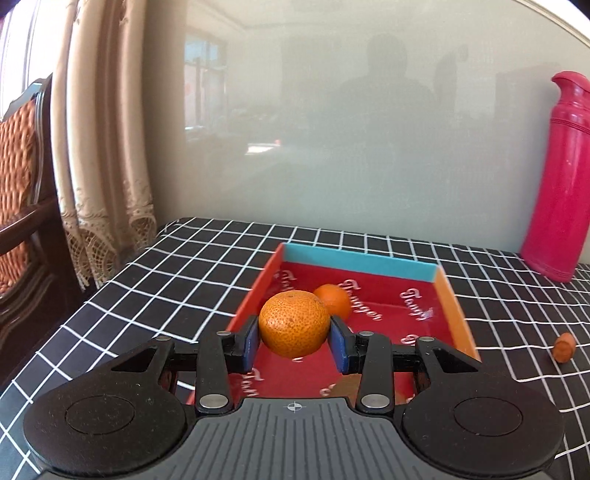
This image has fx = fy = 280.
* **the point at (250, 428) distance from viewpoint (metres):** 0.051
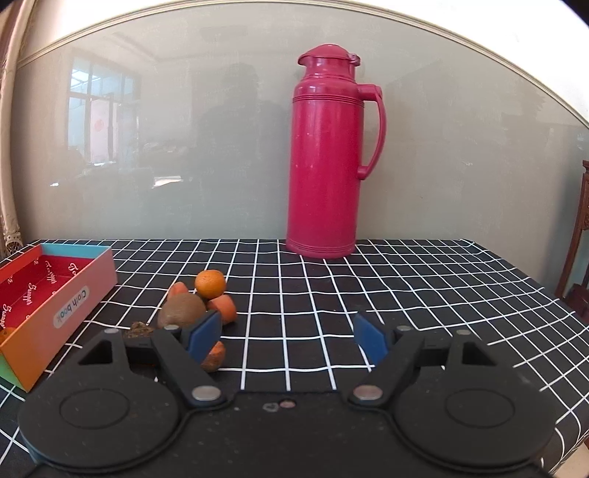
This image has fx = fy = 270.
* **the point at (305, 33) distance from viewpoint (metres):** 0.444
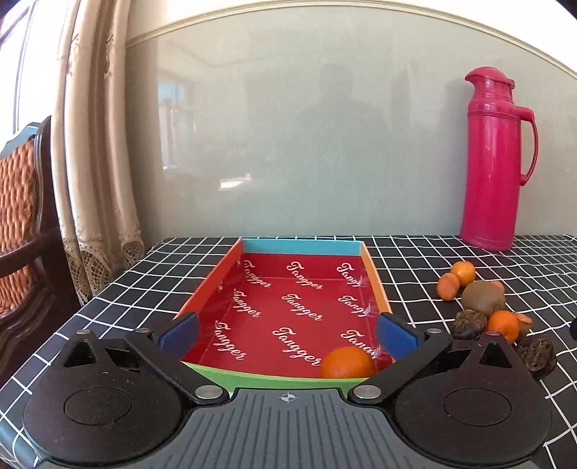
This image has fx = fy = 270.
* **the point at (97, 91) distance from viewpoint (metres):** 0.430
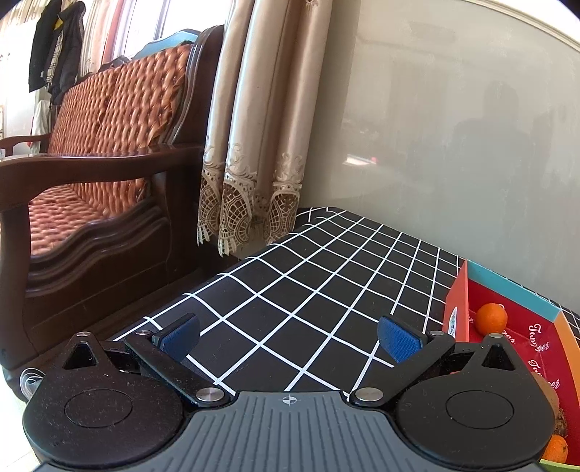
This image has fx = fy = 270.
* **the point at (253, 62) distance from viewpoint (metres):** 0.399
